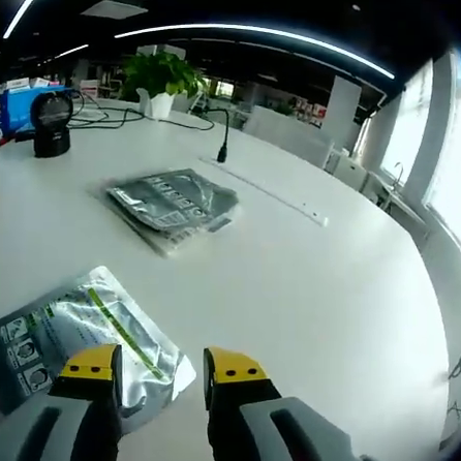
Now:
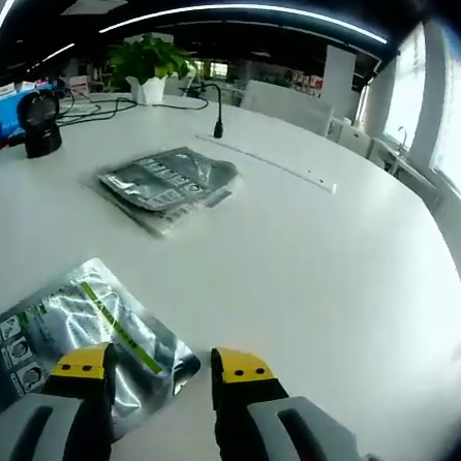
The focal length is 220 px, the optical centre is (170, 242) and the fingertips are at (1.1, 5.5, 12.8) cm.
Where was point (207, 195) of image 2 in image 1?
[209, 221]
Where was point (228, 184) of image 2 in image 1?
[229, 211]
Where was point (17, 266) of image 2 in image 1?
[22, 267]
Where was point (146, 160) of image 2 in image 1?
[153, 179]
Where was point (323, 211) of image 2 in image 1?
[314, 243]
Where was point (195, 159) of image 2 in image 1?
[198, 183]
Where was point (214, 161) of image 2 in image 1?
[217, 187]
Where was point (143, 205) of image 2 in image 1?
[149, 223]
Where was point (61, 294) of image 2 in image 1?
[68, 299]
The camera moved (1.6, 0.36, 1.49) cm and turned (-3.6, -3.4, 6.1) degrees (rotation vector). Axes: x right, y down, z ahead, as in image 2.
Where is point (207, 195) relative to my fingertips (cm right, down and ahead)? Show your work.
Match in image 1: (209, 221)
Lens distortion: small
Corrected for the turn = (209, 221) rotated by (3.6, 3.4, -6.1) degrees = (220, 202)
Parallax in x = 220 - 207 = 13 px
Pixels from centre = 220 - 170 = 50 px
Depth = (focal length × move right - pixels from centre × move ahead) / parallax = (220 × 1.6 - 50 × 1.49) / 13 = (352 - 74.5) / 13 = 277.5 / 13 = 21.3 cm
Right of the camera ≈ 3.7 cm
Down from the camera ≈ -4.7 cm
From the fingertips = (right, down, depth) - fingertips = (3.7, -4.7, 21.3) - (1.1, 5.5, 12.8) = (2.6, -10.2, 8.5) cm
Between the fingers? no
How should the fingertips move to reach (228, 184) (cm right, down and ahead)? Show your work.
Match in image 1: (229, 211)
Lens distortion: too large to triangulate
Depth ≈ 23.8 cm
Right of the camera ≈ 6.6 cm
Down from the camera ≈ -6.7 cm
From the fingertips = (right, down, depth) - fingertips = (6.6, -6.7, 23.8) - (1.1, 5.5, 12.8) = (5.5, -12.2, 11.0) cm
Between the fingers? no
